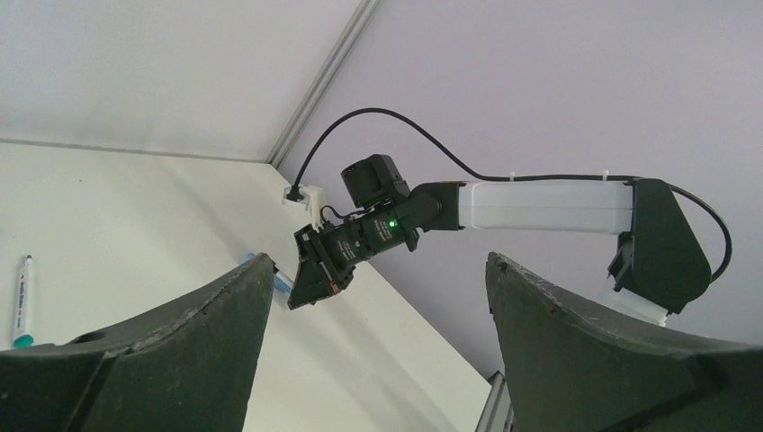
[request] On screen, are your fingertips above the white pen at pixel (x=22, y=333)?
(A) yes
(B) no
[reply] A
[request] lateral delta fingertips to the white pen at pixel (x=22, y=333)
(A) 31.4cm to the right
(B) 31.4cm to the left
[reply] B
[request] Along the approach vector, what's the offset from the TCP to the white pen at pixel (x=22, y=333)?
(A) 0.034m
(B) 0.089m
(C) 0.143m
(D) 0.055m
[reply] D
